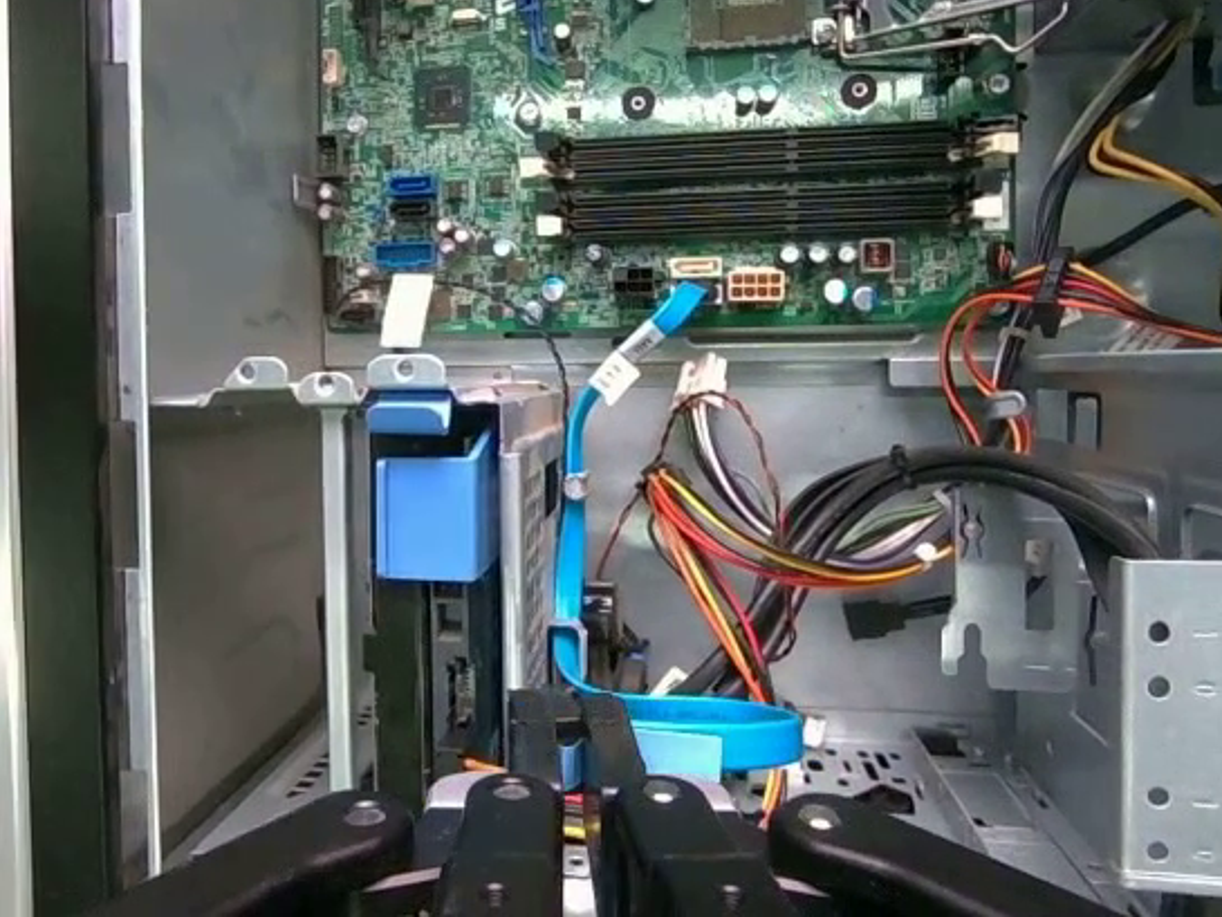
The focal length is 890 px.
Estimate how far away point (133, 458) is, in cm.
19.2
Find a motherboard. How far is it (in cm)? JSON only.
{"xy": [628, 66], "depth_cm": 31.5}
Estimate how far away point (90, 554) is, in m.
0.19
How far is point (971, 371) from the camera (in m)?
0.28
